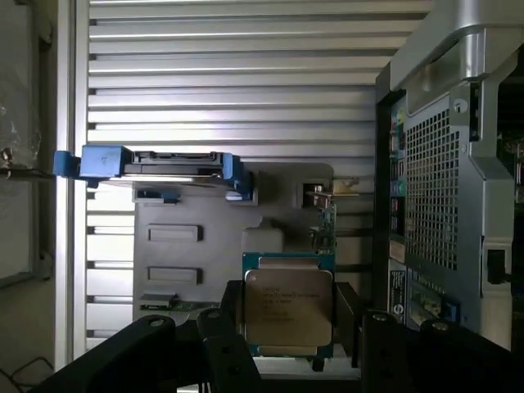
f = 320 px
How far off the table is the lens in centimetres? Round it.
36
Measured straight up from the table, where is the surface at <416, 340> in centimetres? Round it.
26
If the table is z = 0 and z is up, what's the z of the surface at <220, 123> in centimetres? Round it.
0
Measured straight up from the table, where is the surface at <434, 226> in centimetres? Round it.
11
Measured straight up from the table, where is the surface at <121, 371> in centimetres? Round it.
28
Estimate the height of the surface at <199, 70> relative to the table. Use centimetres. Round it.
0
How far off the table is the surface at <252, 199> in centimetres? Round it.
4
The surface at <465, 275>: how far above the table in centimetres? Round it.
15
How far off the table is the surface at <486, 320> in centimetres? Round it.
17
